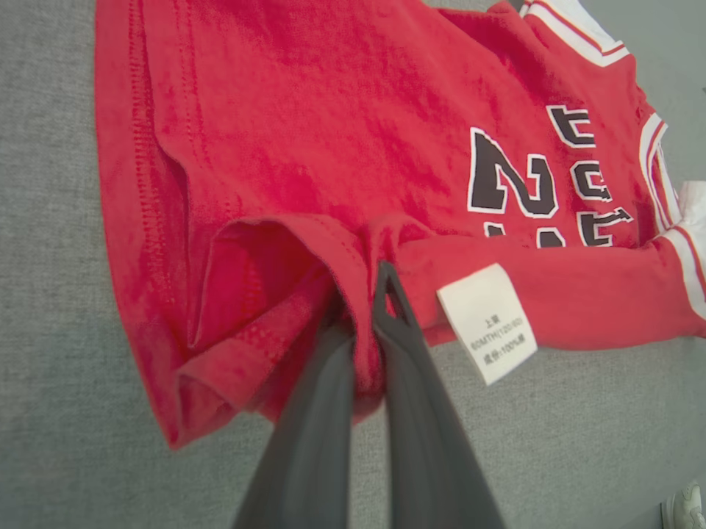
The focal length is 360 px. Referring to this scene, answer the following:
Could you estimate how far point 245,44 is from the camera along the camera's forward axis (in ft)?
0.479

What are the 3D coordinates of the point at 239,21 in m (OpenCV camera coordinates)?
(-0.047, -0.101, 0.145)

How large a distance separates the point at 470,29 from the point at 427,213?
0.120 metres

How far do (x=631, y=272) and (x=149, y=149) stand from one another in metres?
0.261

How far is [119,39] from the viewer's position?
12.5cm

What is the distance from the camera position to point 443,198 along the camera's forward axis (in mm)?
178

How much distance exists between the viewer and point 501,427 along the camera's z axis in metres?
0.186

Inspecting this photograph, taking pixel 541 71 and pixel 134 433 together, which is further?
pixel 541 71

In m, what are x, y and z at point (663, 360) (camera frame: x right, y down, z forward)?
(0.236, 0.073, 0.264)

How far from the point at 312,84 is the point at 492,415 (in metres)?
0.183

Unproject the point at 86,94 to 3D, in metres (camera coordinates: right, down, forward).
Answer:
(-0.092, -0.059, 0.120)

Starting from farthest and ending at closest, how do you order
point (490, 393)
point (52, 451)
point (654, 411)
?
point (654, 411)
point (490, 393)
point (52, 451)

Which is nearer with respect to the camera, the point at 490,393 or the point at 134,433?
the point at 134,433

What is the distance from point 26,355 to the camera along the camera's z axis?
10.7cm

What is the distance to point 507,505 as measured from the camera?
0.188 m

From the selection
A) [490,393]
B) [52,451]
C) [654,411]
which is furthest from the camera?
[654,411]

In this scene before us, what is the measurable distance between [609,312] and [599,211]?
2.59 inches

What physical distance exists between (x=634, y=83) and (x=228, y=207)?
35.0 centimetres

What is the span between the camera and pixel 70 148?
0.116 meters

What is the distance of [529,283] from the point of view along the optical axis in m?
0.179

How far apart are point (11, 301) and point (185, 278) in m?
0.050

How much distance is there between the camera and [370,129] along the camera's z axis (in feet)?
0.547

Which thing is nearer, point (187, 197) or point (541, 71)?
point (187, 197)
